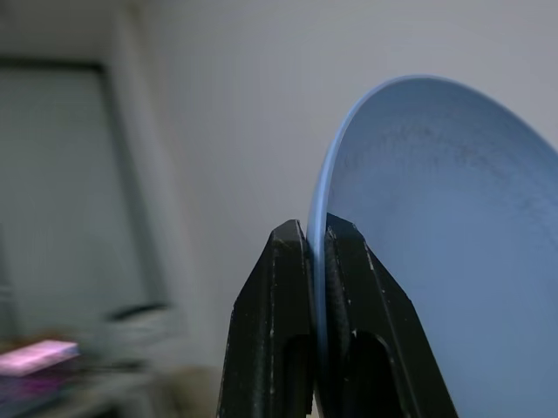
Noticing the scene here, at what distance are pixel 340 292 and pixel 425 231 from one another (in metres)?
0.092

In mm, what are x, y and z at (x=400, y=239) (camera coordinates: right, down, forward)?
(49, 12, 134)

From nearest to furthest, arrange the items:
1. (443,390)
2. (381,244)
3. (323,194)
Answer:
1. (443,390)
2. (323,194)
3. (381,244)

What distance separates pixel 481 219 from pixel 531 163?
4.6 centimetres

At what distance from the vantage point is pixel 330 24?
80.9cm

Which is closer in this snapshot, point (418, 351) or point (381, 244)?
point (418, 351)

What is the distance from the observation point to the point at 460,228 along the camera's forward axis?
0.514 feet

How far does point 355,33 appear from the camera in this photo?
78.4 cm

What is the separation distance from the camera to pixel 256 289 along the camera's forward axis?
66 mm

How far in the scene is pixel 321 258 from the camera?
7.6cm

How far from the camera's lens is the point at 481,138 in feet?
0.558

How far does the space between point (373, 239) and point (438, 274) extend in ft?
0.123

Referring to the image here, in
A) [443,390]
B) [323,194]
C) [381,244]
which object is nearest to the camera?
[443,390]

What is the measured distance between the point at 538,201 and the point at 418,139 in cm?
8.9

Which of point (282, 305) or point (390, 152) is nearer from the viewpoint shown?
point (282, 305)

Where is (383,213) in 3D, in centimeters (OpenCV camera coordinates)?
(4.2, 0.2, 13.2)

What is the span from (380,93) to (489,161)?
8.8 centimetres

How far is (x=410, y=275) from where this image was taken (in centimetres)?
13.2

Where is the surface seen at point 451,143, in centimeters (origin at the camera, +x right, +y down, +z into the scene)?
(8.3, -3.1, 16.1)

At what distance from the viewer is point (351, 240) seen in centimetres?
7.5

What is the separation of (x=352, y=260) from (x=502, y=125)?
0.495 feet

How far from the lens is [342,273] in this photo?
2.70 inches
